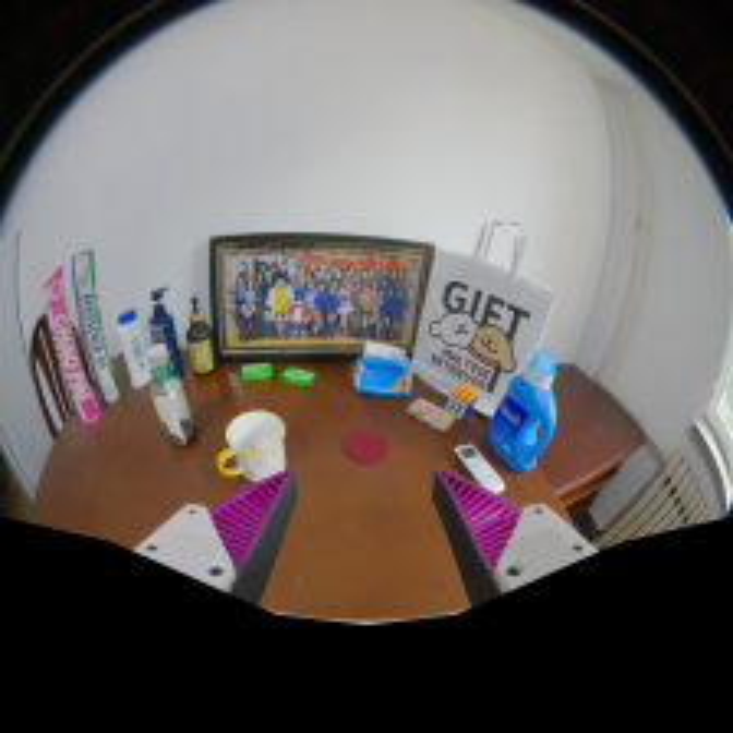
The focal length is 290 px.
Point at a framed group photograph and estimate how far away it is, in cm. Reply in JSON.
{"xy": [322, 292], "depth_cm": 73.0}
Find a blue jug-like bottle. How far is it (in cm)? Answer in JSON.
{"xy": [521, 410], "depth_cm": 48.7}
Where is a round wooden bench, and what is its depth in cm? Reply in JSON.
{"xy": [361, 541], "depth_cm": 36.7}
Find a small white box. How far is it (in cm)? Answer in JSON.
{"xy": [430, 410], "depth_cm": 62.7}
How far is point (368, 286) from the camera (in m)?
0.753
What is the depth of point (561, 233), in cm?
83.7
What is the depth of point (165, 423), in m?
0.417
